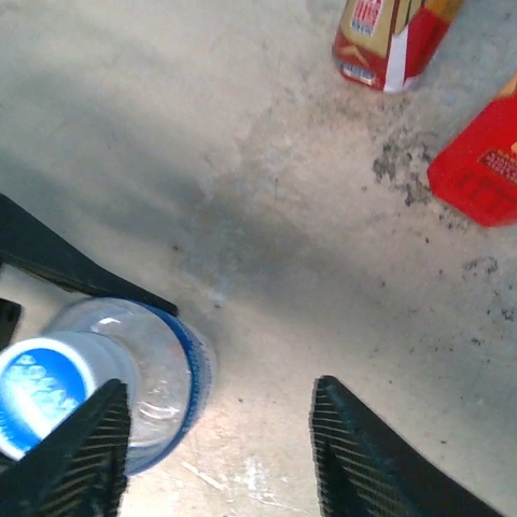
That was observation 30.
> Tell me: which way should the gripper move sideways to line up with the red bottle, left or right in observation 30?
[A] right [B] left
A
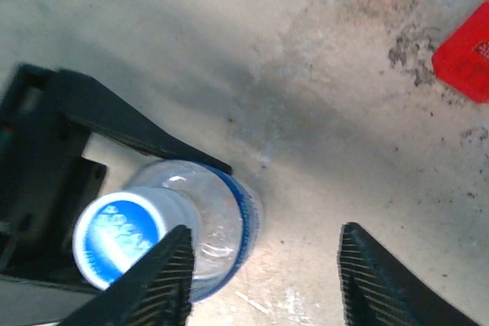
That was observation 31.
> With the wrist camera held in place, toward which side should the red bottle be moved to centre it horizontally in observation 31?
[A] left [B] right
A
